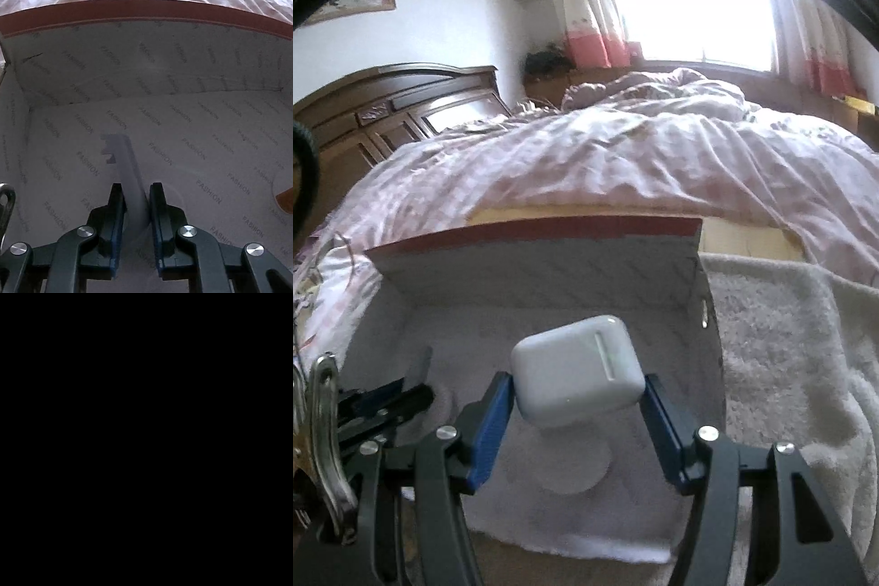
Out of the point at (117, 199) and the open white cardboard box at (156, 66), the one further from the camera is the open white cardboard box at (156, 66).
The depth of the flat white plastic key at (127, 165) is 11.6 cm.
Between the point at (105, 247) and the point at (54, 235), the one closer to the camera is the point at (105, 247).
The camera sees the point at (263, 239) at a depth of 13.3 cm.
